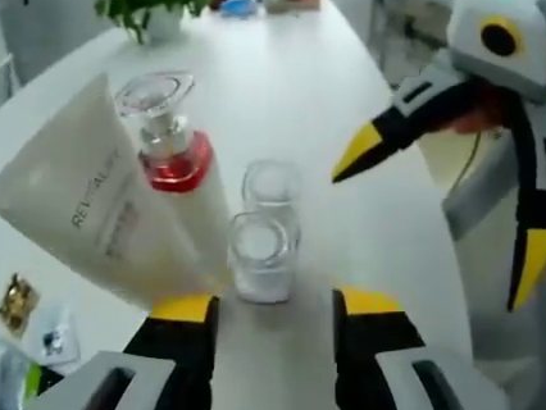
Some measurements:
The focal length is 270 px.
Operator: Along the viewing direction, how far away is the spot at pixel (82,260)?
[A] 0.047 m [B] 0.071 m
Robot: [B] 0.071 m
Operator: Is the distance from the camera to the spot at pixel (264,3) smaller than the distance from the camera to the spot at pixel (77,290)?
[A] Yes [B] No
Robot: [B] No
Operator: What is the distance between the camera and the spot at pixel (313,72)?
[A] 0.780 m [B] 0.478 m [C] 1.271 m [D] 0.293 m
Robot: [B] 0.478 m
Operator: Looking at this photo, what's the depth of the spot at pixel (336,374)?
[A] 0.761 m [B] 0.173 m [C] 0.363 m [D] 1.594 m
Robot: [B] 0.173 m
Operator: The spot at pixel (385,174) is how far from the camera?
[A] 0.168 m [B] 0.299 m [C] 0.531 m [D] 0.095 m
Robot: [B] 0.299 m
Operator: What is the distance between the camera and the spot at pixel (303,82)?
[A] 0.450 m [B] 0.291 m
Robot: [A] 0.450 m
